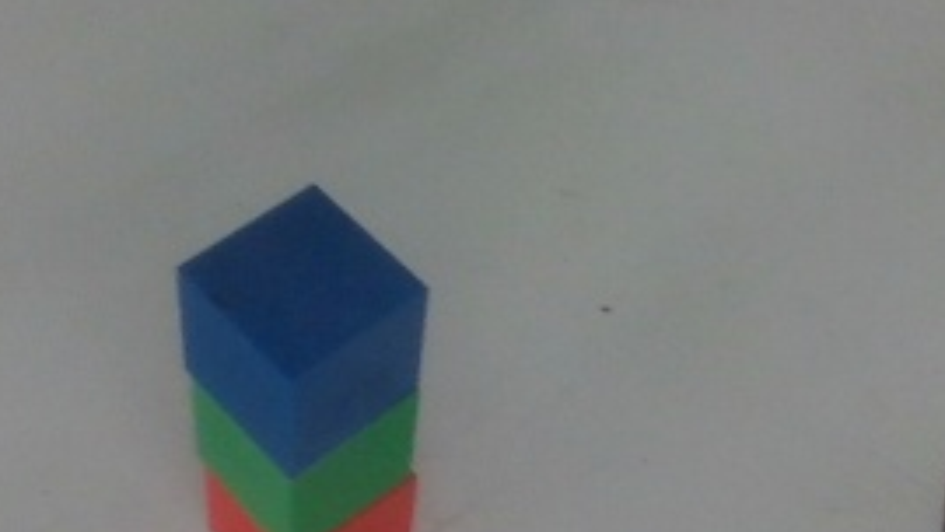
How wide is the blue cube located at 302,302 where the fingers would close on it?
About 66 millimeters.
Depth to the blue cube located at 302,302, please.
Estimated at 438 millimeters.
